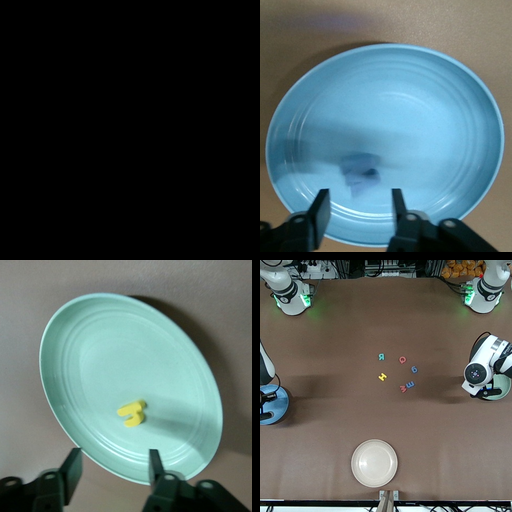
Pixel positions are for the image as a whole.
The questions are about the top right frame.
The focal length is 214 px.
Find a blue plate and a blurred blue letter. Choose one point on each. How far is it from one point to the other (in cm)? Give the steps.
Blue plate: at (417, 114), depth: about 18.3 cm
Blurred blue letter: at (360, 172), depth: about 20.0 cm
Gap across the image: about 7.4 cm
Depth gap = 20.0 - 18.3 = 1.7 cm
Straight-line distance = sqrt(gap across the image^2 + depth gap^2) = sqrt(7.4^2 + 1.7^2) = 7.6 cm
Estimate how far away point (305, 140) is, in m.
0.181
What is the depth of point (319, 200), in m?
0.136
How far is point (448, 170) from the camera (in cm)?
20.5
